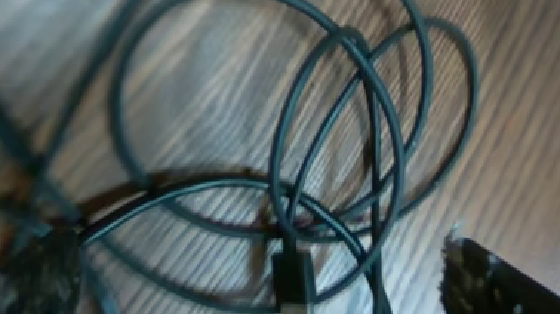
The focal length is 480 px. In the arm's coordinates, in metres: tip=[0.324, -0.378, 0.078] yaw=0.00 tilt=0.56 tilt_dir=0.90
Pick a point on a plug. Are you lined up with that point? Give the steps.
Plug: pixel (292, 267)
Spot straight below the gripper: (183, 176)
Gap right in the image ≈ 0.038 m
Gap up in the image ≈ -0.034 m
Image right, in the arm's axes = (cos(yaw), sin(yaw)) = (cos(0.00), sin(0.00)) = (1.000, 0.000)
Image up, in the arm's axes = (-sin(yaw), cos(yaw)) = (0.000, 1.000)
Move = gap right × image right + gap up × image up = 0.038 × (1.000, 0.000) + (-0.034) × (0.000, 1.000) = (0.038, -0.034) m
New position = tip + move = (0.324, -0.378) + (0.038, -0.034) = (0.362, -0.412) m
Distance to move = √(0.038² + (-0.034)²) = 0.051 m
Lined up (within 0.02 m)? 0.051 ≥ 0.02, so no
